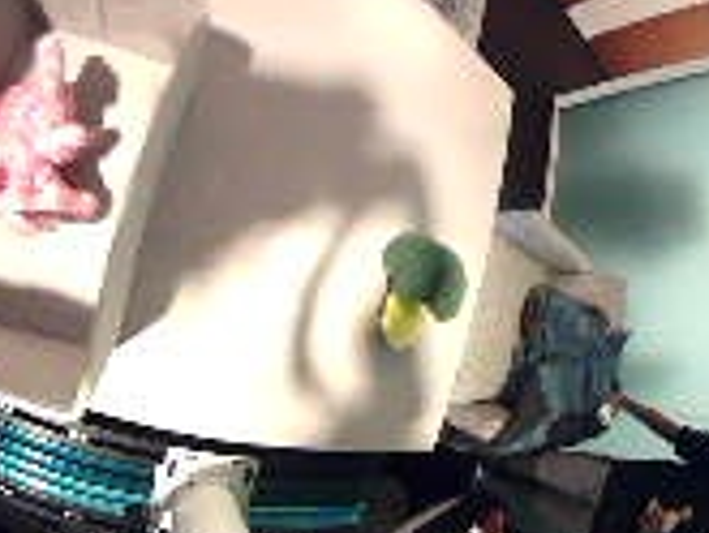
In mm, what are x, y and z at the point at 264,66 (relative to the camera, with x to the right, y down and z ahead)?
(-119, -259, 363)

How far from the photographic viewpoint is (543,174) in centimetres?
225.7

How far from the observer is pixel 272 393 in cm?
39.3

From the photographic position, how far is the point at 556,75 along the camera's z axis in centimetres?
254.6

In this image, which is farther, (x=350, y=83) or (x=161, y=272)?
(x=350, y=83)

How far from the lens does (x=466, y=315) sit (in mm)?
585

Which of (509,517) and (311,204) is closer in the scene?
(311,204)

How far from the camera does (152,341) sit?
12.39 inches

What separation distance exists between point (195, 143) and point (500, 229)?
43.28 inches

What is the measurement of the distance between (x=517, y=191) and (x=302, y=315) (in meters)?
2.091

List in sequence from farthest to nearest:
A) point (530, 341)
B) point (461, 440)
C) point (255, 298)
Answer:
point (530, 341) > point (461, 440) > point (255, 298)

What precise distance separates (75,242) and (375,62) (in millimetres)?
482

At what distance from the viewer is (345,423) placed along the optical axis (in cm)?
45.2

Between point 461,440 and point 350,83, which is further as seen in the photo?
point 461,440

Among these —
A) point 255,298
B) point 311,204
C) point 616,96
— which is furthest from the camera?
point 616,96

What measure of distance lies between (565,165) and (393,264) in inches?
100.98

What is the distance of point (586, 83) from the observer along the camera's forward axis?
305.5 centimetres

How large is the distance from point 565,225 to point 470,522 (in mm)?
2072

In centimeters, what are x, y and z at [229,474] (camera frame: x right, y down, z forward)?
(-17.3, 29.4, 38.7)

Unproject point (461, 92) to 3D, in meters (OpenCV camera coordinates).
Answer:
(0.215, -0.344, 0.563)

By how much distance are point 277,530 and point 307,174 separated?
1.863 feet

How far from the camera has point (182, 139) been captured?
1.052 ft

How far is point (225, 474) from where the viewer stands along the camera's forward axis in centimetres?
38.3
